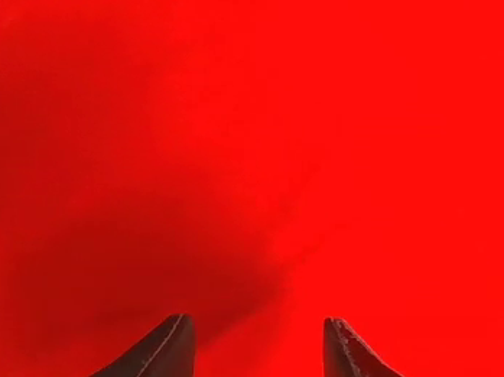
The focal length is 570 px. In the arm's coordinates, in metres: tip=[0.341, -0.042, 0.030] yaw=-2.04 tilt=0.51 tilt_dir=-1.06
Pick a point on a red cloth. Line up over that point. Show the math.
Red cloth: at (431, 114)
Spot straight below the gripper: (233, 280)
Gap right in the picture ≈ 0.063 m
Gap up in the picture ≈ 0.048 m
Picture right, in the arm's axes = (cos(yaw), sin(yaw)) = (cos(-2.04), sin(-2.04)) = (-0.452, -0.892)
Picture up, in the arm's axes = (-sin(yaw), cos(yaw)) = (0.892, -0.452)
Move = gap right · picture right + gap up · picture up = 0.063 · (-0.452, -0.892) + 0.048 · (0.892, -0.452) = (0.014, -0.078) m
Target = tip + move = (0.341, -0.042) + (0.014, -0.078) = (0.355, -0.120) m
Length of the move = √(0.014² + (-0.078)²) = 0.079 m
Lined up before moving (within 0.02 m)? 0.079 ≥ 0.02, so no
